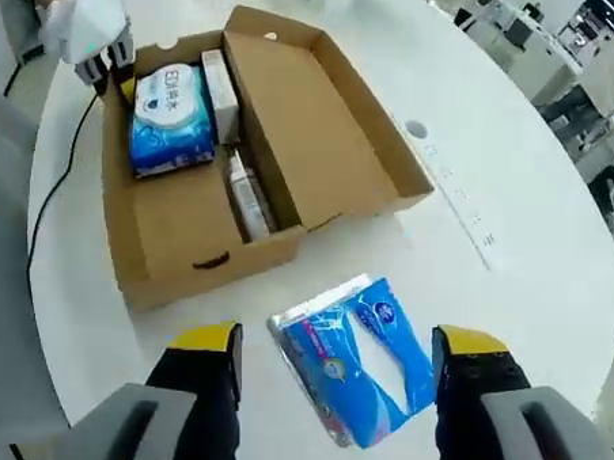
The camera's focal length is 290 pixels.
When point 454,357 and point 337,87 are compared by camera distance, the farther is point 337,87.
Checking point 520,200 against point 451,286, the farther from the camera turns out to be point 520,200.
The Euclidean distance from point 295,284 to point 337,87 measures two hundred sixty millimetres.
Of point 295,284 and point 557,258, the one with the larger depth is point 557,258.
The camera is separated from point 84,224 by two hundred fifty-eight millimetres.
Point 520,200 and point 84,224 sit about six hundred seventy-two millimetres from each other.
